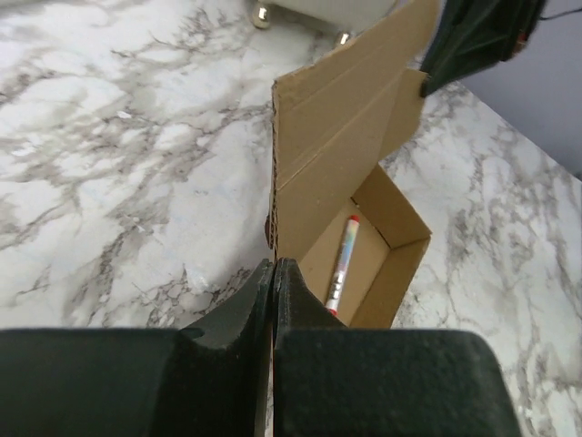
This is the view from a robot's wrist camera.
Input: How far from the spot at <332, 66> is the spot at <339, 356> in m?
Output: Approximately 0.134 m.
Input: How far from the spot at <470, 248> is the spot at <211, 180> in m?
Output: Approximately 0.316 m.
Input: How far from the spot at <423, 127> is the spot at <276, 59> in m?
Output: Approximately 0.230 m.
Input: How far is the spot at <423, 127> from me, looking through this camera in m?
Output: Approximately 0.518 m.
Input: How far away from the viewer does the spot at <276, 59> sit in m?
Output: Approximately 0.457 m.
